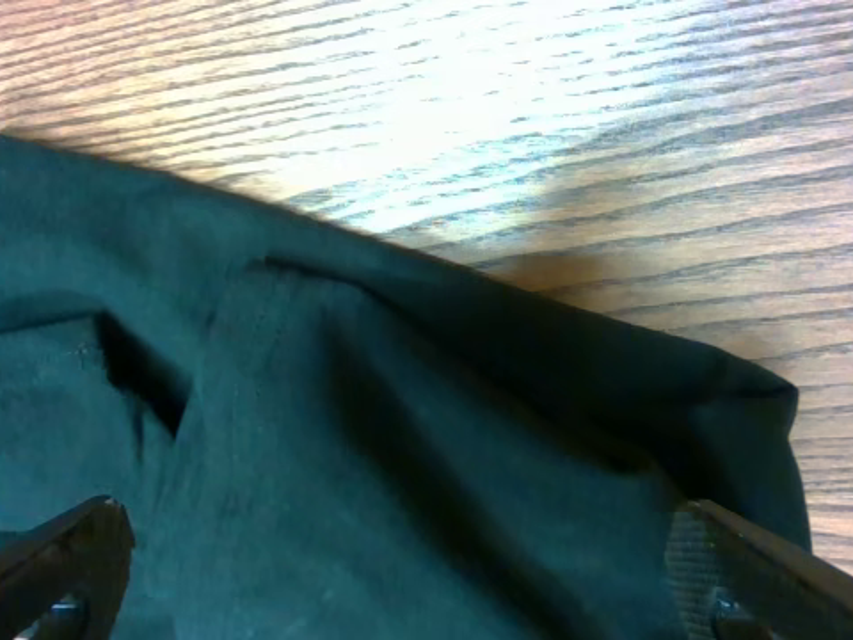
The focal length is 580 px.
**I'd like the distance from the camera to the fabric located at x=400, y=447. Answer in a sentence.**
The estimated depth of the fabric from the camera is 17.3 cm.

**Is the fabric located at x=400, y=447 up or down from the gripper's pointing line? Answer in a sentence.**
In gripper coordinates, pointing straight at the fabric located at x=400, y=447 requires the gripper to move down.

